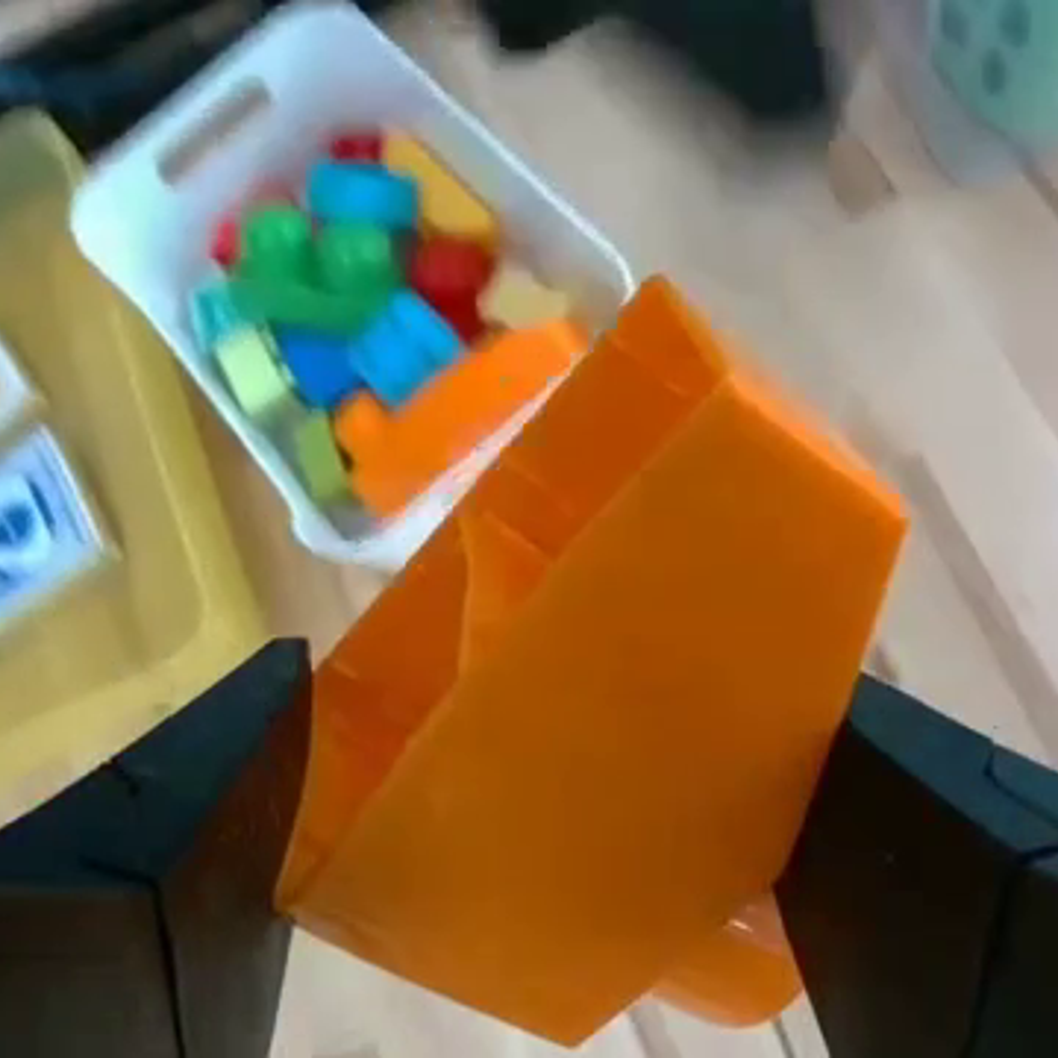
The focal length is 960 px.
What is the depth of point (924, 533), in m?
0.34
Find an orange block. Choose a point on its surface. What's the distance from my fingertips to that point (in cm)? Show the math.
Where the fingertips would meet: at (541, 685), depth ≈ 10.9 cm
Orange block: at (601, 677), depth ≈ 8.2 cm
Forward = object depth − fingertip depth = 8.2 − 10.9 = -2.7 cm
Right of the fingertips ≈ 0.2 cm
Down from the fingertips ≈ -0.5 cm
Total distance = √(forward² + right² + down²) = √((-2.7)² + 0.2² + (-0.5)²) = 2.8 cm
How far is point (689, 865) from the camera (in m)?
0.09
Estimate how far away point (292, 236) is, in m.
0.36
